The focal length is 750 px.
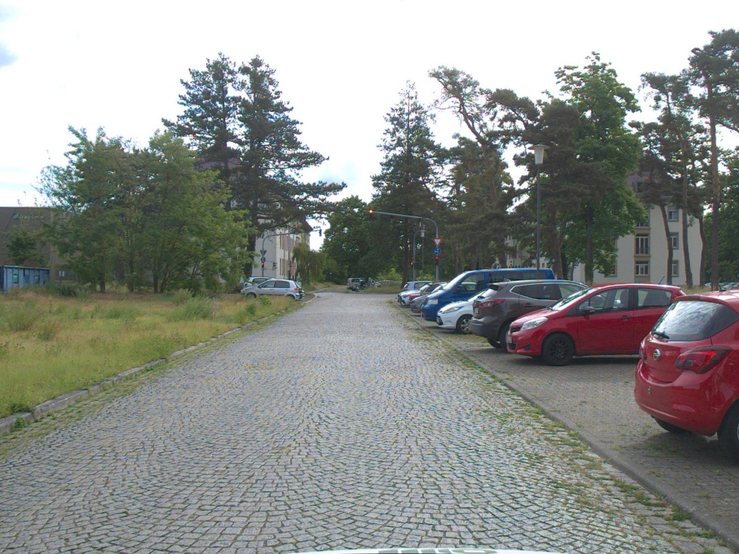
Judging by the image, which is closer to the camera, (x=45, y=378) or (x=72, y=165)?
(x=45, y=378)

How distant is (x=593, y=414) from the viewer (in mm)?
8843

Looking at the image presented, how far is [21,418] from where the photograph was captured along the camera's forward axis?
27.7 ft

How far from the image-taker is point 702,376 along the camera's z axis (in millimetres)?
6475

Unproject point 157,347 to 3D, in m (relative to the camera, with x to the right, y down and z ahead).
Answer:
(-4.21, 1.35, 15.02)

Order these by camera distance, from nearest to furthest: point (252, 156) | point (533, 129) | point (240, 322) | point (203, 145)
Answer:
point (240, 322) < point (533, 129) < point (252, 156) < point (203, 145)

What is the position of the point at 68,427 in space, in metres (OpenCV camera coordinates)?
(-3.28, 1.56, 8.27)

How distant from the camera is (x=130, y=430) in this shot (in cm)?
775

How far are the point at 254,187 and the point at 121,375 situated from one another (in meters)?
55.2

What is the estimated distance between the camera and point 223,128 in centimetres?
6770

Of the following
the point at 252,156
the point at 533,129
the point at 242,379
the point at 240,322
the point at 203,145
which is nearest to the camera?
the point at 242,379

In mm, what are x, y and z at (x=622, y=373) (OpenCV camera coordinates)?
(4311, 1575, 12562)

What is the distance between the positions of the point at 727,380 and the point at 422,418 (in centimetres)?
321

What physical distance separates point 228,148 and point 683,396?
5964 cm

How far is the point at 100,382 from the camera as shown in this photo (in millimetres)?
11262

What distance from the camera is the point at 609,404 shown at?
958 cm

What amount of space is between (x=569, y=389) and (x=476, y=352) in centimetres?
581

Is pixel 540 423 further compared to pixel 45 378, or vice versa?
pixel 45 378

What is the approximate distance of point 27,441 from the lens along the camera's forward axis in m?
7.69

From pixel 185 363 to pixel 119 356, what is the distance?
1254mm

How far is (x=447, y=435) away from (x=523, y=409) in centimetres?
223

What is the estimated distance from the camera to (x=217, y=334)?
2041cm

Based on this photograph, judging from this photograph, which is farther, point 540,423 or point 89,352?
point 89,352
